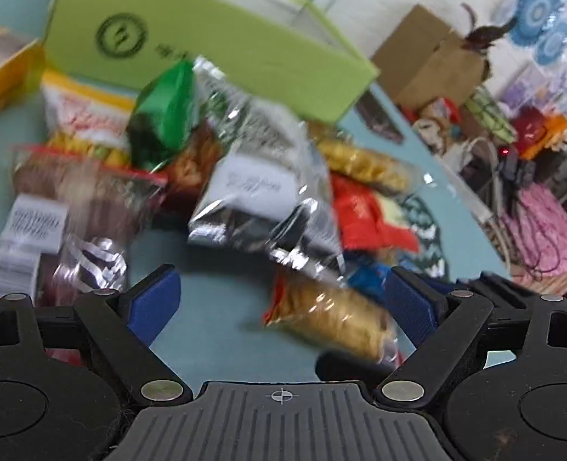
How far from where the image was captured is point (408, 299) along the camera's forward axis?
5.05 inches

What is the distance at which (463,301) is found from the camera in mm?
100

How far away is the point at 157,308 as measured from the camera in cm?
11.7

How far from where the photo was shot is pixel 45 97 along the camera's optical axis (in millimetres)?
185

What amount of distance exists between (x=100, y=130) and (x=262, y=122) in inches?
3.37

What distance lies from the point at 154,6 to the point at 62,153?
0.13m

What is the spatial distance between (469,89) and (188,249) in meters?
1.05

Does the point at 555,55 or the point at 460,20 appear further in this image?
the point at 555,55

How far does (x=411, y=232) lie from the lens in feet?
0.93

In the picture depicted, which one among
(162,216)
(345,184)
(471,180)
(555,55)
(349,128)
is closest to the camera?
(162,216)

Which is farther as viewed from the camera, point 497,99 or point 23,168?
point 497,99

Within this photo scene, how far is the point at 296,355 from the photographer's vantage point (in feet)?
0.73

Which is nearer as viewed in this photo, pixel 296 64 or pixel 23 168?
pixel 23 168

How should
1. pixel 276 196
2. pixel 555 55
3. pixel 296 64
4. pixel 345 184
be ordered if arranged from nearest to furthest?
pixel 276 196, pixel 345 184, pixel 296 64, pixel 555 55

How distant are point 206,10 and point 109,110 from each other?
0.331 ft

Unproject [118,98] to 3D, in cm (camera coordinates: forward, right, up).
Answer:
(22.4, -10.1, 7.7)

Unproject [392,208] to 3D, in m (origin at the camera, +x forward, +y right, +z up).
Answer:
(0.275, 0.075, 0.014)

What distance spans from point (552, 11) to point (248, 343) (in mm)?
1503

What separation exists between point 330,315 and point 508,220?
3.201 ft

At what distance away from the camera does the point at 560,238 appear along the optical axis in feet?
4.57

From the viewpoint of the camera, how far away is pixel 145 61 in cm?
26.1

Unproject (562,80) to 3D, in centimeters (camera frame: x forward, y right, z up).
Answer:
(141.3, 124.5, 61.8)

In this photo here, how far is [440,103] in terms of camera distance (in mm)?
972
